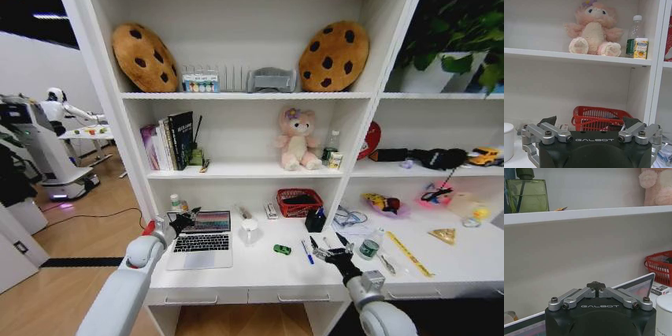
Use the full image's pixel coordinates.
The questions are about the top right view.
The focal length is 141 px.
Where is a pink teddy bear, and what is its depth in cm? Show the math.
Location: (592, 30)
Edge pixels: (564, 25), (622, 30)
Apparent size = √((622 - 564)² + (30 - 25)²) = 58 px
True size ≈ 23.9 cm
Distance = focal length · true size / apparent size = 141 · 23.9 / 58 = 58.1 cm
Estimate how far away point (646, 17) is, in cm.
53.8
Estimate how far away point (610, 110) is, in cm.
69.8
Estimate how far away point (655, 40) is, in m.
0.443
